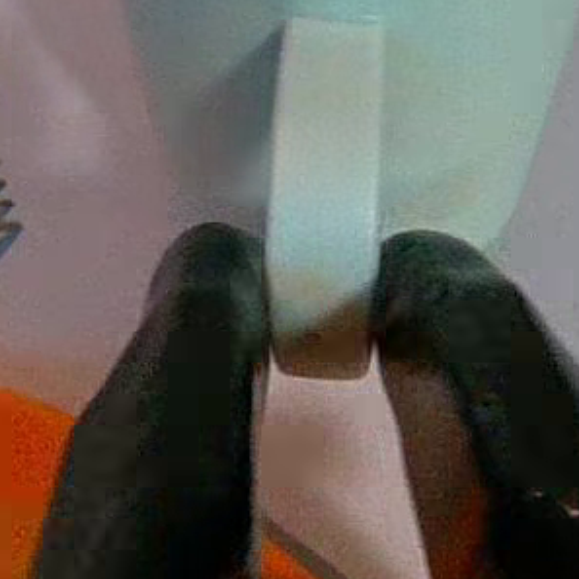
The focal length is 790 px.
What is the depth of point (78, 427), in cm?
6.7
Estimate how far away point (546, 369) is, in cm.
6.8
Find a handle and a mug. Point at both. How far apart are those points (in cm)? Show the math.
Handle: pixel (328, 100), depth ≈ 9.1 cm
Mug: pixel (320, 32), depth ≈ 9.8 cm
Difference across the image ≈ 0.9 cm
Depth difference = 9.8 - 9.1 = 0.7 cm
Total distance = √(difference across the image² + depth difference²) = √(0.9² + 0.7²) = 1.1 cm
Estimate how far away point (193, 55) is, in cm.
11.4
